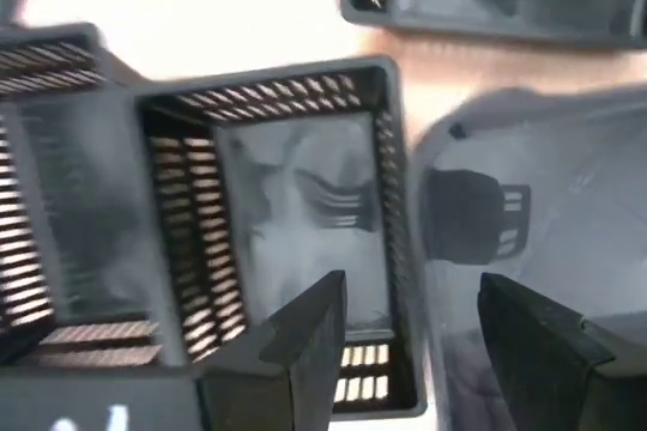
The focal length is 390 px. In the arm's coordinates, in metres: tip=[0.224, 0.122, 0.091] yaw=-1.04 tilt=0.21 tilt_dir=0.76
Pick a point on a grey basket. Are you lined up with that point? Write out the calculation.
Grey basket: at (599, 228)
Where the gripper would land: (410, 242)
Gap right in the image ≈ 0.105 m
Gap up in the image ≈ -0.003 m
Image right, in the arm's axes = (cos(yaw), sin(yaw)) = (cos(-1.04), sin(-1.04)) = (0.506, -0.862)
Image up, in the arm's axes = (-sin(yaw), cos(yaw)) = (0.862, 0.506)
Move = gap right · image right + gap up · image up = 0.105 · (0.506, -0.862) + (-0.003) · (0.862, 0.506) = (0.051, -0.092) m
Target = tip + move = (0.224, 0.122) + (0.051, -0.092) = (0.275, 0.030) m
Distance to move = √(0.051² + (-0.092)²) = 0.105 m
Lined up (within 0.02 m)? 0.105 ≥ 0.02, so no
